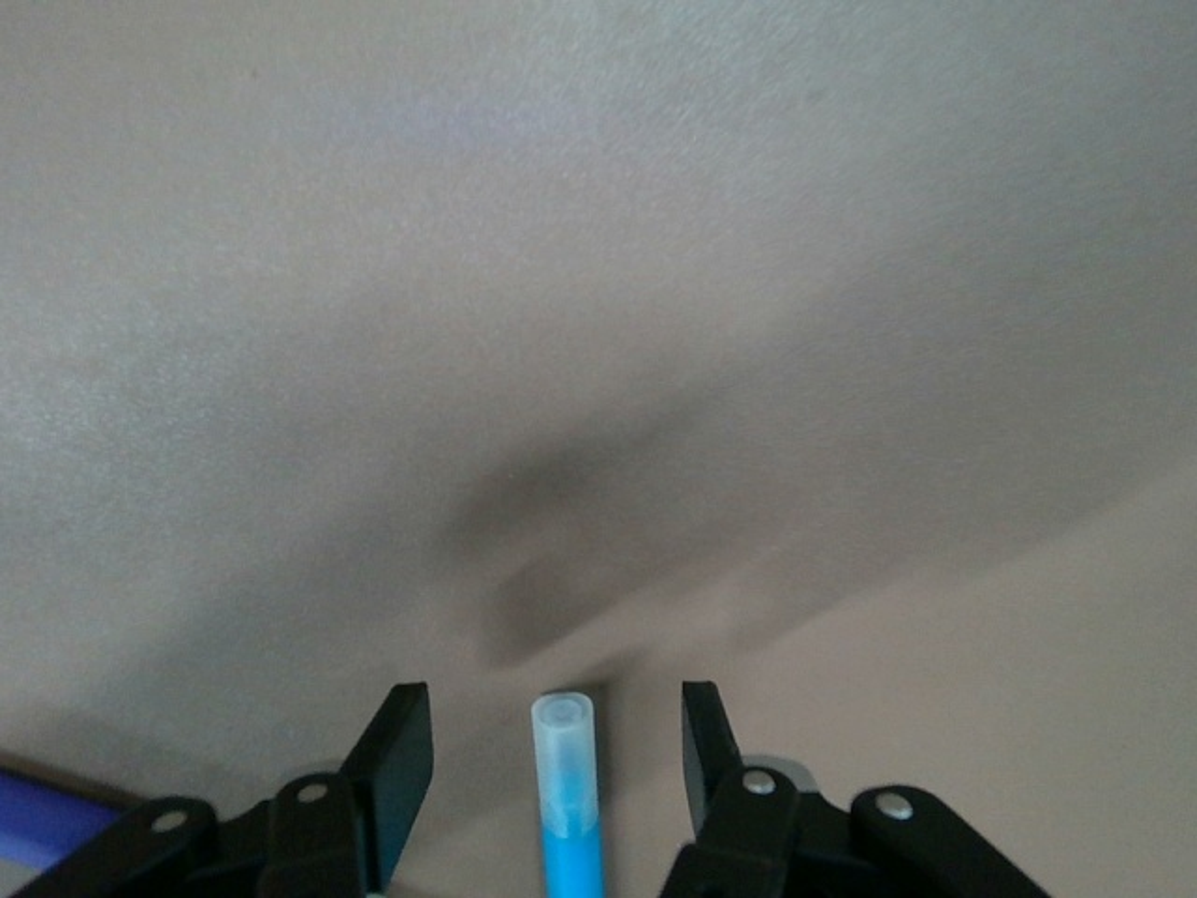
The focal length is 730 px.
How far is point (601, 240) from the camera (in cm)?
15.0
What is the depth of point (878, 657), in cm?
19.0
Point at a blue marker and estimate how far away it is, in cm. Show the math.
Pixel: (563, 715)
Endpoints: (542, 797), (598, 794)
Apparent span = sqrt((598 - 542)^2 + (797 - 794)^2) = 56 px
True span: about 1.4 cm
Distance = focal length * true span / apparent span = 730 * 1.4 / 56 = 18.2 cm
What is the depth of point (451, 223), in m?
0.146
